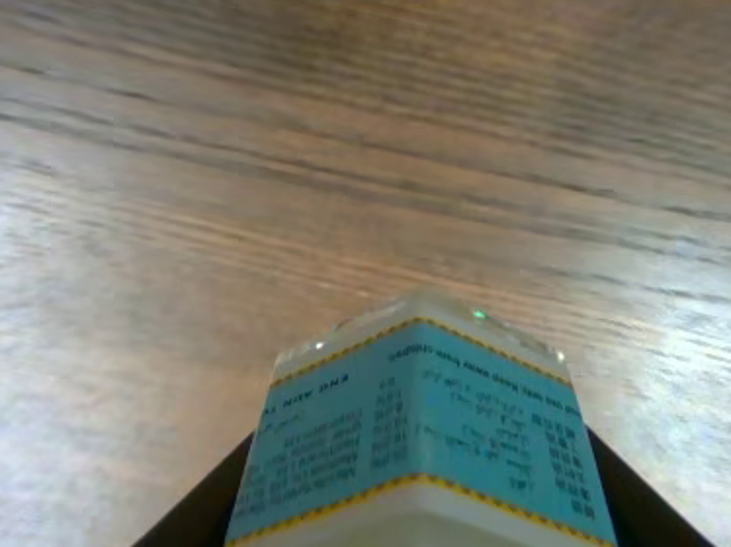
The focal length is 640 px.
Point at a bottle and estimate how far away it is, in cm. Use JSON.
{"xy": [419, 481], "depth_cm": 6.0}
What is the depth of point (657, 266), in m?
0.148
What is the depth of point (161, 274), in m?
0.152
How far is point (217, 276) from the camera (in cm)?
15.2
